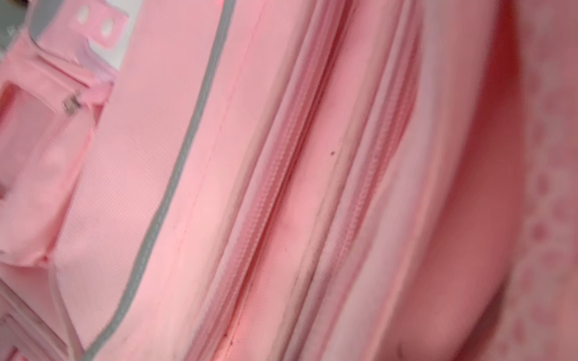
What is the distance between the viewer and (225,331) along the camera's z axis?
0.116m

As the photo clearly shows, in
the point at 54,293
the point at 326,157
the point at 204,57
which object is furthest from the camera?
the point at 54,293

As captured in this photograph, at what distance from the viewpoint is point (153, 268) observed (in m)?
0.132

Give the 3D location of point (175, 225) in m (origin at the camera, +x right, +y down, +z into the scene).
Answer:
(-0.043, 0.017, 0.127)

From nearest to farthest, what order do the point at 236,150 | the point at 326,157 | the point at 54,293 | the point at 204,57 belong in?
1. the point at 326,157
2. the point at 236,150
3. the point at 204,57
4. the point at 54,293

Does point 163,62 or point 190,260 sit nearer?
point 190,260

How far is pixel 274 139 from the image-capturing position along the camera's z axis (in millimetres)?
101

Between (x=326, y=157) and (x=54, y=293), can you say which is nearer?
(x=326, y=157)

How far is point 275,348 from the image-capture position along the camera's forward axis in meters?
0.099

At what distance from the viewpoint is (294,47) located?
9.7 centimetres

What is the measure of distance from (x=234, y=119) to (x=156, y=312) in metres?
0.080

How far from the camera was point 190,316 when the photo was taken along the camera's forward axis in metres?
0.118

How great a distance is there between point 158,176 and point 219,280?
0.057m

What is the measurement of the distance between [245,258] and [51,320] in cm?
14.5

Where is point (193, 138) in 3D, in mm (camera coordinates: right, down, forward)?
(-37, -15, 131)

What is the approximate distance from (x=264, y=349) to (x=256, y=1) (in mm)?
111

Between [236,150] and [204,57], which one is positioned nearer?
[236,150]

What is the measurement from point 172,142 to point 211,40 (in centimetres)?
4.3

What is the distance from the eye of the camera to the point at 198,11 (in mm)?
145

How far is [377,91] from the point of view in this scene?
0.268ft

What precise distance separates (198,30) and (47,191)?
14.0cm

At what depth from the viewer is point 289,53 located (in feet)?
0.322

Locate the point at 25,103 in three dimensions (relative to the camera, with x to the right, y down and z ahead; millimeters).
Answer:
(-176, -48, 245)
